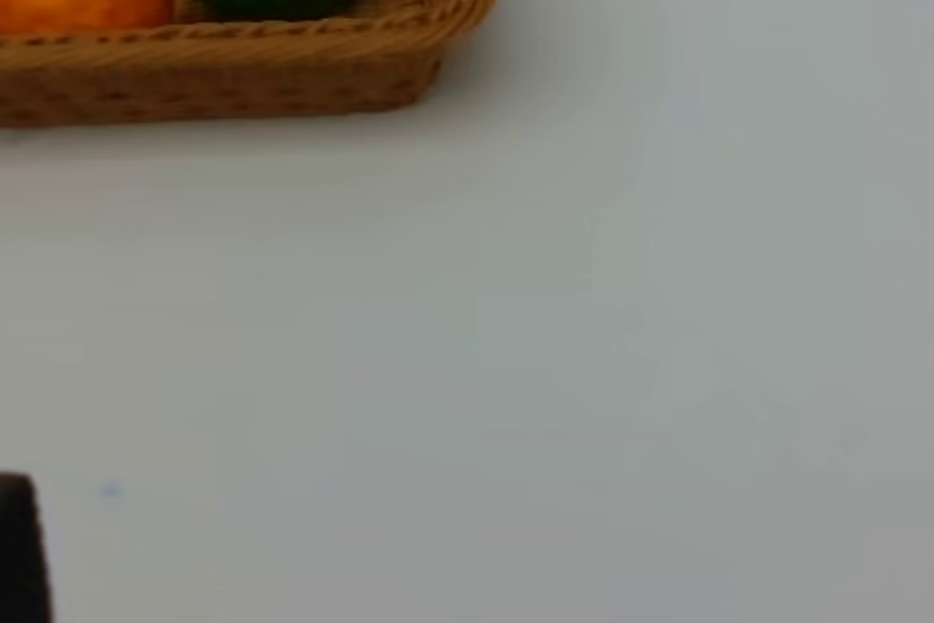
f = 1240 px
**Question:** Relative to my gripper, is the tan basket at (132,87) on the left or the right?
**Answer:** left

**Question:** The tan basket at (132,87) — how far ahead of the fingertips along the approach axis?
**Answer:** 40.5 centimeters

